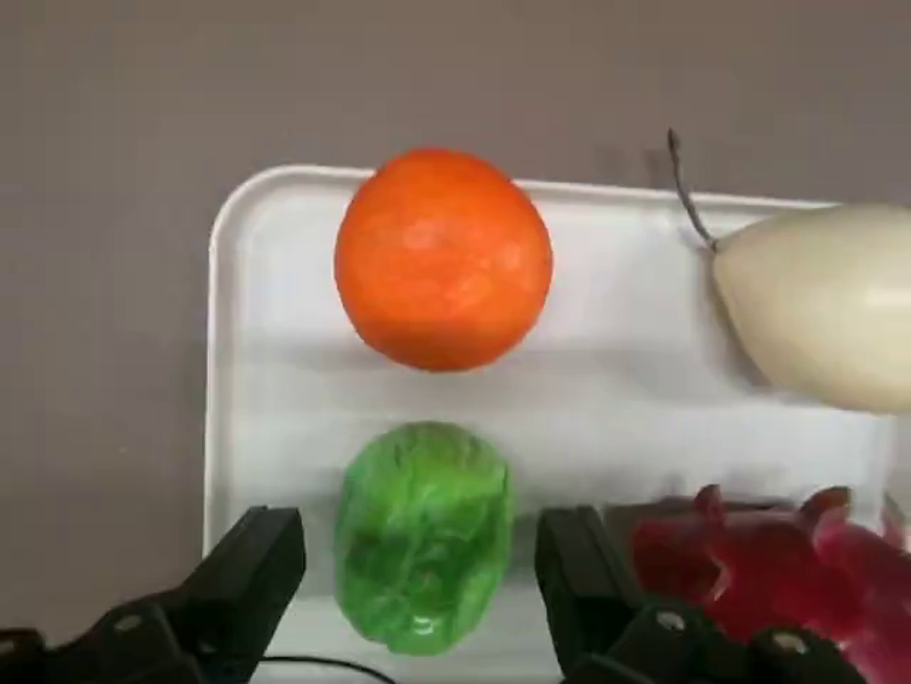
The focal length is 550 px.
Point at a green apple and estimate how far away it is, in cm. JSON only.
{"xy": [424, 536], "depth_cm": 16.7}
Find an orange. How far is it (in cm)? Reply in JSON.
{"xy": [443, 258], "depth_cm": 15.9}
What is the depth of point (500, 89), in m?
0.23
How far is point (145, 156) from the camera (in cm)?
21.8
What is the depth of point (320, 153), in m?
0.22
